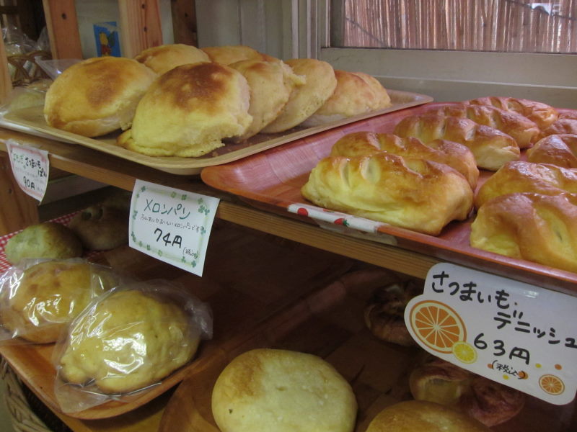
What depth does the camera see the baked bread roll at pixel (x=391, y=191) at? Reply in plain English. That's 476 millimetres.
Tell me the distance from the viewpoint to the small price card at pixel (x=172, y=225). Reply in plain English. 551 millimetres, roughly.
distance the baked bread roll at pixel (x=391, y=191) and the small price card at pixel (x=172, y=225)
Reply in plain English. They're about 188 millimetres apart.
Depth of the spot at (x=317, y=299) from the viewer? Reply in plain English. It's roughly 702 millimetres from the lens.
